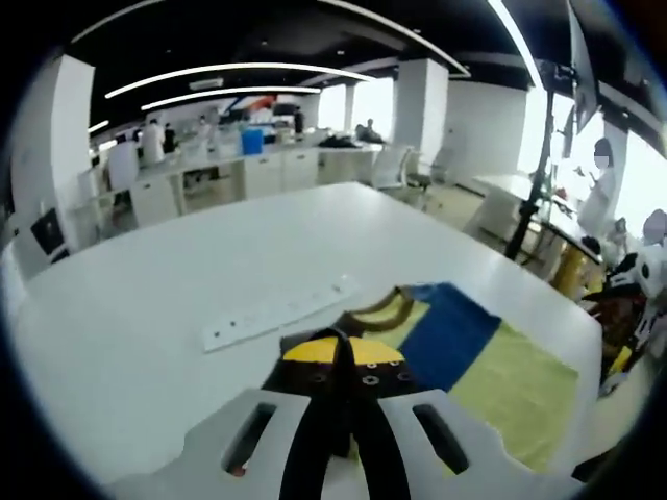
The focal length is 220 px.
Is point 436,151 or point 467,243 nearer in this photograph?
point 467,243

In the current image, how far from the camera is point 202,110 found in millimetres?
4654

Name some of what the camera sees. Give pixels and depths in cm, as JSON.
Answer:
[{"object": "long white ruler-like strip", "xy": [279, 313], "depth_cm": 34.0}]

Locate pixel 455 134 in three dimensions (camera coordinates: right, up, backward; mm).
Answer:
(2546, 2483, -4003)

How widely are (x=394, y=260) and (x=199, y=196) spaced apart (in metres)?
3.649

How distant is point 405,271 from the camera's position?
45.7 cm

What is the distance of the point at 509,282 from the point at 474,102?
4953mm

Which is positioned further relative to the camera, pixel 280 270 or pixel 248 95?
pixel 248 95

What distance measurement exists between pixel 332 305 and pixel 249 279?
173mm

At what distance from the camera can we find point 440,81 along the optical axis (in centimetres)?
314.7

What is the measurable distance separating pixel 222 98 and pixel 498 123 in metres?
7.252

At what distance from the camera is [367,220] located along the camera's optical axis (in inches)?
26.20

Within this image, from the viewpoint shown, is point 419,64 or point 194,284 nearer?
point 194,284

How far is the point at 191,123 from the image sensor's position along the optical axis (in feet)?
14.333

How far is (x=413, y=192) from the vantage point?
135.39 inches

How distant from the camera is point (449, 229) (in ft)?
2.157

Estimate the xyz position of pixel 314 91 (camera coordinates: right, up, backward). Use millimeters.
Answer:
(-904, 5105, -5946)

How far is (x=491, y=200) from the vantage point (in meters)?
2.166
